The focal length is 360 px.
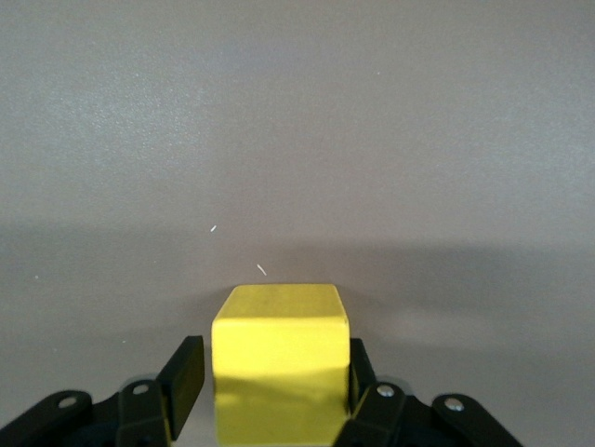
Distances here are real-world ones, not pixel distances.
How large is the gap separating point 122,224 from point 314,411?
121 millimetres

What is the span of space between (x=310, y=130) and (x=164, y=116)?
0.07 metres

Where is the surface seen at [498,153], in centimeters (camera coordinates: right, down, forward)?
(9.5, -3.4, 17.0)

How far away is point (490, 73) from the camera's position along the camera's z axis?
166mm

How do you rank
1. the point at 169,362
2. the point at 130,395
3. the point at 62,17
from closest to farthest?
the point at 130,395 → the point at 169,362 → the point at 62,17

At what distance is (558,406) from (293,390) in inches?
5.85

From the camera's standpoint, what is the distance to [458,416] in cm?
9.9

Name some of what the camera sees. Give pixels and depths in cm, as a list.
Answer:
- block [280,364]: 12.9 cm

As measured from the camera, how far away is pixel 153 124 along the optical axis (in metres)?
0.17

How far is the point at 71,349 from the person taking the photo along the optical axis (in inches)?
7.05

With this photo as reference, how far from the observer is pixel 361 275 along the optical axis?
0.18 m

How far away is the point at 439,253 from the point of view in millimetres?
175

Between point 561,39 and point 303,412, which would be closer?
point 303,412

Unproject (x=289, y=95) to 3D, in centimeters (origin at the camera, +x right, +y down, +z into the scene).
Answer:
(-0.5, -6.0, 16.7)

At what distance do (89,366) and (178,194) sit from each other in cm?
9.9

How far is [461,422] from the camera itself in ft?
0.32

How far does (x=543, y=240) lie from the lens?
174 mm

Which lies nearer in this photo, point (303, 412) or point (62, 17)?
point (303, 412)
